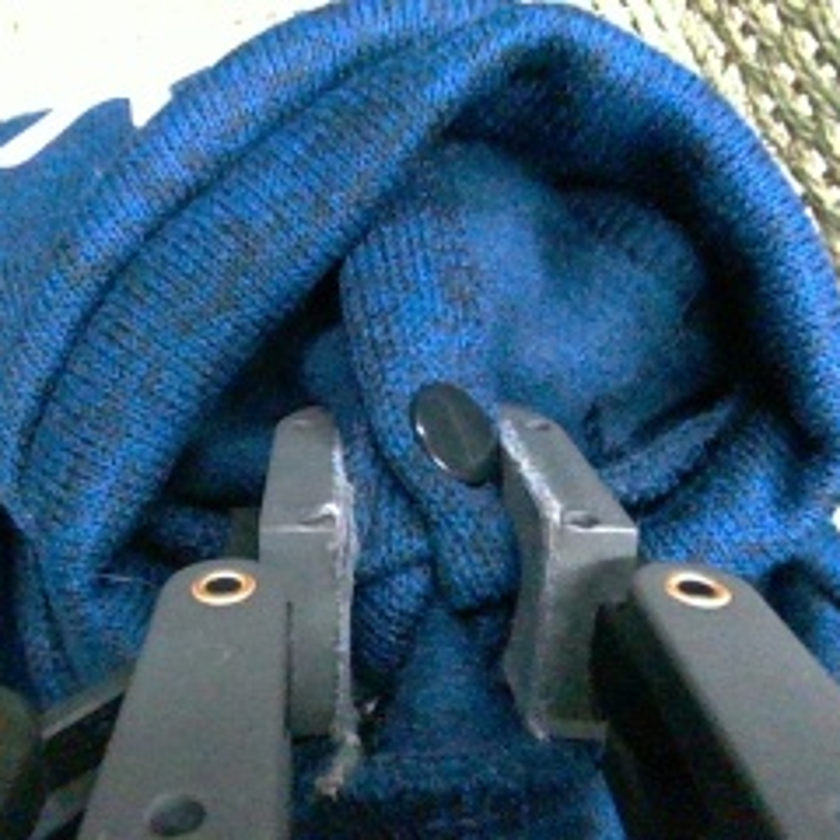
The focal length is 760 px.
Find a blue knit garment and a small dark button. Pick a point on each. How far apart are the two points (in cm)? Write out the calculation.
Blue knit garment: at (446, 194), depth ≈ 9.1 cm
Small dark button: at (453, 425), depth ≈ 8.8 cm
Difference in the image plane ≈ 2.8 cm
Depth difference = 9.1 - 8.8 = 0.3 cm
Total distance = √(difference in the image plane² + depth difference²) = √(2.8² + 0.3²) = 2.8 cm
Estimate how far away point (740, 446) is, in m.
0.10
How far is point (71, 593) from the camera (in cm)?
9.0
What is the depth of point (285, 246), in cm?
8.3
